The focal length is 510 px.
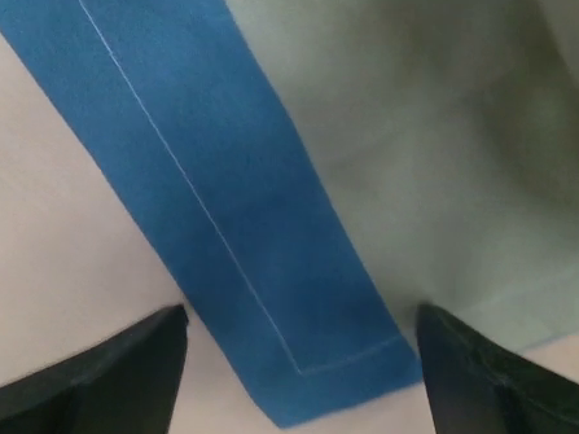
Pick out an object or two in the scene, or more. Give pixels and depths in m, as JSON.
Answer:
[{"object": "pillowcase", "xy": [255, 201], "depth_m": 0.139}]

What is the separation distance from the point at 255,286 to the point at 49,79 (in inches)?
3.04

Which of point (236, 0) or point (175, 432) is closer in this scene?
point (236, 0)

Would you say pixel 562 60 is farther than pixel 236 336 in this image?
No

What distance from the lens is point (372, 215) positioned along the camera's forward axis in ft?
0.44

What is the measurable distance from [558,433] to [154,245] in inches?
4.66

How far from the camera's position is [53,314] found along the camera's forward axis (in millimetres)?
169

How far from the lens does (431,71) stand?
0.393 ft

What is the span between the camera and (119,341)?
0.11m

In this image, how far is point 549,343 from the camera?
0.466ft

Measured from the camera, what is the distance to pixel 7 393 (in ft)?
0.28

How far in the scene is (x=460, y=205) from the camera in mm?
130

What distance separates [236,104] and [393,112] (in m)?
0.04

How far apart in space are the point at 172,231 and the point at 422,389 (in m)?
0.09

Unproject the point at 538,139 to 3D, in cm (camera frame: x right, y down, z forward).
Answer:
(6.1, -1.9, 12.1)

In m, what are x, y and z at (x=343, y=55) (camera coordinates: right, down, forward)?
(0.013, -0.038, 0.121)

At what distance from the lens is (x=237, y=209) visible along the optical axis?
0.14 meters
